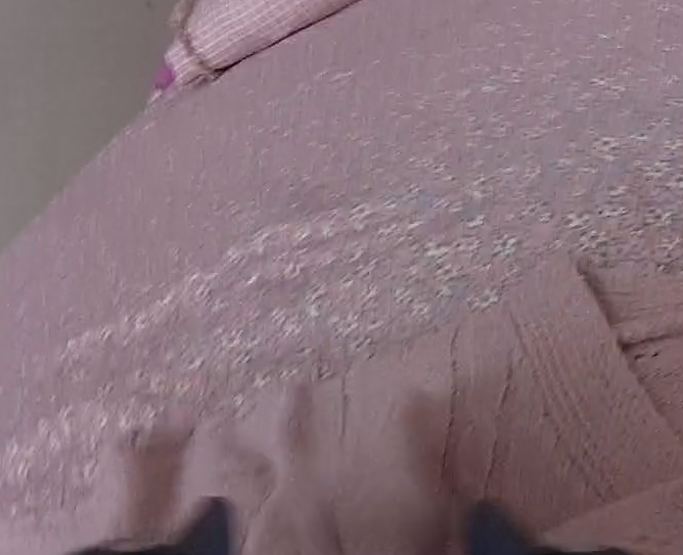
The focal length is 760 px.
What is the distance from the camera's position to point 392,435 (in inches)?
10.47

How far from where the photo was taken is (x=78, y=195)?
35.56 inches

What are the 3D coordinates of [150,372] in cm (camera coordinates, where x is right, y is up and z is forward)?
(-10.5, -5.1, 40.7)

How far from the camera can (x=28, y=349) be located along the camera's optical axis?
56.6 centimetres

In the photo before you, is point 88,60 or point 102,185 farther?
point 88,60

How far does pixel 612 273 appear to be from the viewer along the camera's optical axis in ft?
0.888

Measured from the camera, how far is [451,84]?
51.4 cm

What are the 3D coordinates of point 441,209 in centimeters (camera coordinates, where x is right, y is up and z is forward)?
(5.0, 3.5, 38.2)

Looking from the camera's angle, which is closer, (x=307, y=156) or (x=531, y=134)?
(x=531, y=134)

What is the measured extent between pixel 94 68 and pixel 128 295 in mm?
1961

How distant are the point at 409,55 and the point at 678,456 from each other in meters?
0.485

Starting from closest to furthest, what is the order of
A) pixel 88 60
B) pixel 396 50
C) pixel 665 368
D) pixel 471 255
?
1. pixel 665 368
2. pixel 471 255
3. pixel 396 50
4. pixel 88 60

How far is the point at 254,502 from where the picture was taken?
272mm

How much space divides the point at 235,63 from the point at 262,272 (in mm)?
626

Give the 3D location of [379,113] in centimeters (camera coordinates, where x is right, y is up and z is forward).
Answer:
(2.7, 11.8, 54.0)

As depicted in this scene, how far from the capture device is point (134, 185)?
75.9 cm

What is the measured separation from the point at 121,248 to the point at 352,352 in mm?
357

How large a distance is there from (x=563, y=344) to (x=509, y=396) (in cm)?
2.6

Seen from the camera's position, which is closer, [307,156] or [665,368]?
[665,368]

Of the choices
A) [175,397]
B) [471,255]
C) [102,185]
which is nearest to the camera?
[471,255]

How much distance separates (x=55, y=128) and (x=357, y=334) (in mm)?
2022

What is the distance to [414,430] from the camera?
262mm

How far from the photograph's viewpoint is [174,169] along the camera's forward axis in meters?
0.721
